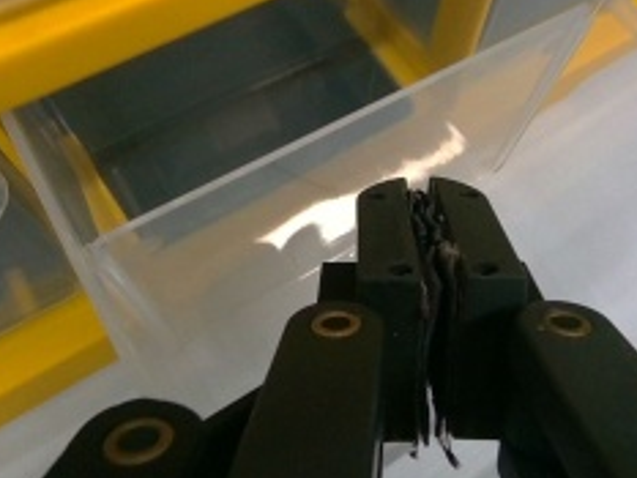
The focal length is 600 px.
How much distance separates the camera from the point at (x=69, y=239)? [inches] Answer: Roughly 3.7 in.
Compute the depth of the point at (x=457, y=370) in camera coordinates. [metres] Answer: That's 0.079 m.
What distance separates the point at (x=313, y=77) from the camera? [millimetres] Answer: Its depth is about 209 mm.
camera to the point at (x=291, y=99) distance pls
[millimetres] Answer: About 208 mm from the camera.
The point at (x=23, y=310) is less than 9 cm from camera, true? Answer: No
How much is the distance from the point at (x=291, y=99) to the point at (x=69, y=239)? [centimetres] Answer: I'd say 12.7 cm.
